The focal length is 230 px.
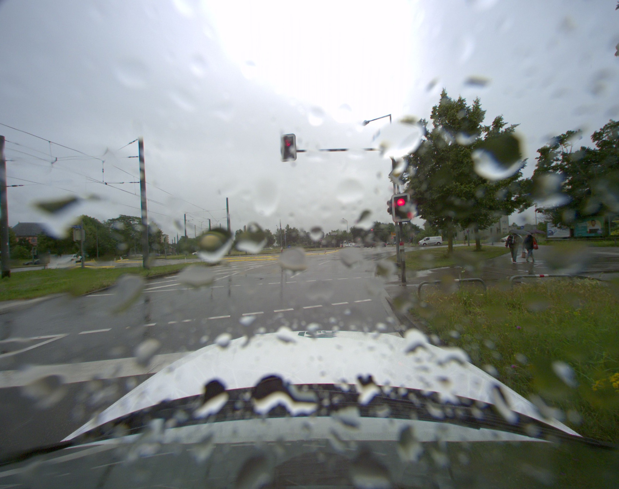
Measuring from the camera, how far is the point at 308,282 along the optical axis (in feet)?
29.7

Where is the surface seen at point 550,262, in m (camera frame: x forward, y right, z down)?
(11.12, 11.34, 0.92)

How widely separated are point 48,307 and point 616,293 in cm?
1268

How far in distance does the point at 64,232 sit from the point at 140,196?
2340 inches

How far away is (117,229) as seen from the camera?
2798 inches

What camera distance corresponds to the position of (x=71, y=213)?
2140 inches

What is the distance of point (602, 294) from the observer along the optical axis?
4.25 metres

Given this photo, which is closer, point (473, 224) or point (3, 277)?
point (3, 277)

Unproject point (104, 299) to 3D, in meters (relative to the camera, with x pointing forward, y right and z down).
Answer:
(8.46, -7.65, 2.02)

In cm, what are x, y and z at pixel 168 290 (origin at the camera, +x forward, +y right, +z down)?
(801, -504, 163)

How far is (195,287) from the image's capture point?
27.0ft

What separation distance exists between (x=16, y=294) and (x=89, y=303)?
8.41 feet

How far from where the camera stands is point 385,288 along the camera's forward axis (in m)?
7.53

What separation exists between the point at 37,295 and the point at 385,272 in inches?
505

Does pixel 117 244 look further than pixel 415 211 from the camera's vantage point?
Yes

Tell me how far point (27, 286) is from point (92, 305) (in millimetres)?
6451

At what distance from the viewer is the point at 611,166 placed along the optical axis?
33119 millimetres

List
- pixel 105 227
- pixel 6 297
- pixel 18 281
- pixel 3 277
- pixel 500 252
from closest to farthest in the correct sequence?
pixel 6 297 < pixel 18 281 < pixel 3 277 < pixel 500 252 < pixel 105 227

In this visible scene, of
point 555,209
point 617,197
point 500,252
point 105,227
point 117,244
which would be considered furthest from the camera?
point 105,227

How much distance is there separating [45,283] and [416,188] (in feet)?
70.0

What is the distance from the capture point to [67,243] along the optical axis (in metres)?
52.3

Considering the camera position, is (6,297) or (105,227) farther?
(105,227)

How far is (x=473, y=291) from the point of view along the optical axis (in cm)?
506
